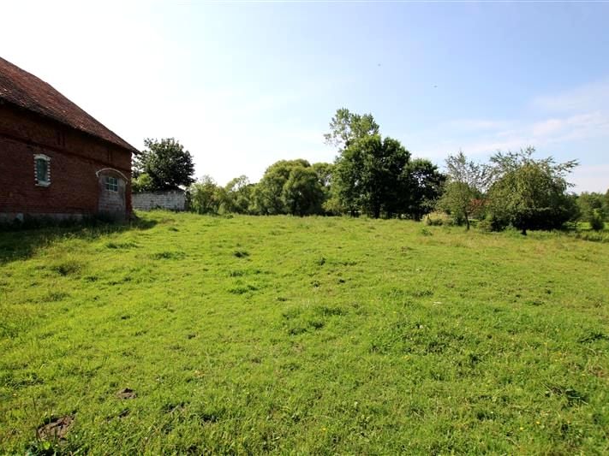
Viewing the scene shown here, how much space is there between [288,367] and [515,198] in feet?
76.1

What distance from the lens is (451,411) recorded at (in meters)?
3.36

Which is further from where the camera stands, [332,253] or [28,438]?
[332,253]

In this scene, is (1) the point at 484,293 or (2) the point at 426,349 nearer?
(2) the point at 426,349

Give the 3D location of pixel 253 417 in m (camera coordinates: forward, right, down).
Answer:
(3.21, -0.53, 1.98)

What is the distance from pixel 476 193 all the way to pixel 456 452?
2463 centimetres

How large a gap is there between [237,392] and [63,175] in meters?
15.7

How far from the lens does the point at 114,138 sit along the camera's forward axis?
17851 millimetres

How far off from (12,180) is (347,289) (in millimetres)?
13855

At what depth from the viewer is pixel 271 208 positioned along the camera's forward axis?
48278mm

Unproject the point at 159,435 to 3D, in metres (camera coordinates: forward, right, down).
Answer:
(2.94, -1.39, 1.99)

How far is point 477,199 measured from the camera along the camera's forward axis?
78.6ft

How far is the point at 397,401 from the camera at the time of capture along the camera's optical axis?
11.5ft

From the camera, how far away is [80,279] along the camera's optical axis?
7.37 metres

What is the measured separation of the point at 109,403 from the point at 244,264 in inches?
233

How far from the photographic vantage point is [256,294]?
6834 mm

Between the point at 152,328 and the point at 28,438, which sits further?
the point at 152,328

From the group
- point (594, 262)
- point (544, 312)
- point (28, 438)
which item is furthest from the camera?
point (594, 262)

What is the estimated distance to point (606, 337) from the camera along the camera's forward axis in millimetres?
5098

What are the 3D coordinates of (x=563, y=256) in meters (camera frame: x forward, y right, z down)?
(12.93, 10.74, 1.17)

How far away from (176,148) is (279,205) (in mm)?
16771

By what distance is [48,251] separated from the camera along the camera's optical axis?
8.92 m

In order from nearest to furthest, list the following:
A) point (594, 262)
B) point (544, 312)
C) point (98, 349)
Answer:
1. point (98, 349)
2. point (544, 312)
3. point (594, 262)
